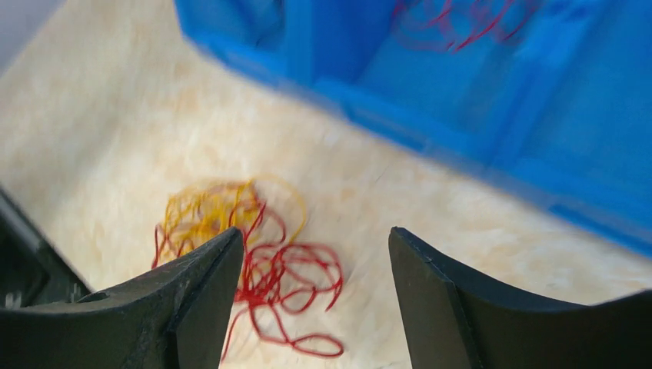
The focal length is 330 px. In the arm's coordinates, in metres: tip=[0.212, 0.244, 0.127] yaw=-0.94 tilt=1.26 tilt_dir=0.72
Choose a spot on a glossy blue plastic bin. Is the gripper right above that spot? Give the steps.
Glossy blue plastic bin: pixel (526, 111)
Spot straight below the gripper: (364, 268)
Offset right in the image ≈ 0.105 m
Offset up in the image ≈ 0.064 m
Image right, in the arm's axes = (cos(yaw), sin(yaw)) = (cos(-0.94), sin(-0.94)) = (0.590, -0.808)
Image up, in the arm's axes = (-sin(yaw), cos(yaw)) = (0.808, 0.590)
Move = offset right * image right + offset up * image up = 0.105 * (0.590, -0.808) + 0.064 * (0.808, 0.590) = (0.114, -0.047) m
Target = tip + move = (0.212, 0.244) + (0.114, -0.047) = (0.326, 0.197) m
Length of the move = sqrt(0.114^2 + (-0.047)^2) = 0.123 m
Lined up (within 0.02 m)? 0.123 >= 0.02, so no
